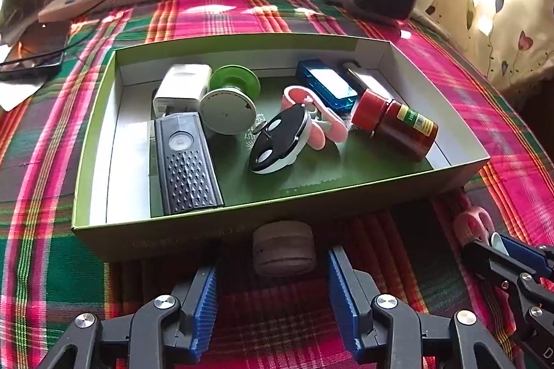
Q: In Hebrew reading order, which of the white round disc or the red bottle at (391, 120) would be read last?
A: the white round disc
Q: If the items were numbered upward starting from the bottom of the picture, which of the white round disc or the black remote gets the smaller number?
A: the black remote
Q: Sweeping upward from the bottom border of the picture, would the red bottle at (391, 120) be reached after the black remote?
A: yes
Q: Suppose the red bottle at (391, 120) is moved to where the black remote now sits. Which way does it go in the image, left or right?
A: left
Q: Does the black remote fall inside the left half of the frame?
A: yes
